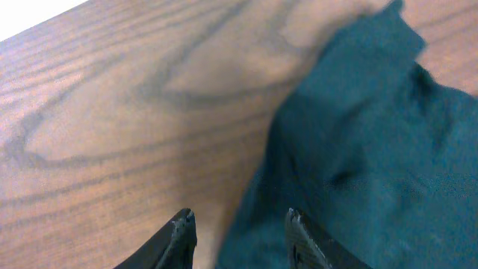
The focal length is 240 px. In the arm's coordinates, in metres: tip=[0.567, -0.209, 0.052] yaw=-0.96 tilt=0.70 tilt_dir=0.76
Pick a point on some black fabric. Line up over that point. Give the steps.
Black fabric: pixel (370, 164)
Going straight down, the gripper lands at: (249, 212)
Error right in the image ≈ 0.066 m
Error up in the image ≈ 0.027 m
Image right, in the arm's axes = (cos(yaw), sin(yaw)) = (cos(-0.96), sin(-0.96)) = (0.574, -0.819)
Image up, in the arm's axes = (-sin(yaw), cos(yaw)) = (0.819, 0.574)
Move = error right * image right + error up * image up = 0.066 * (0.574, -0.819) + 0.027 * (0.819, 0.574) = (0.060, -0.039) m
New position = tip + move = (0.567, -0.209) + (0.060, -0.039) = (0.627, -0.248) m
Distance to move = sqrt(0.060^2 + (-0.039)^2) = 0.072 m
Already lined up (within 0.02 m)? 0.072 >= 0.02, so no
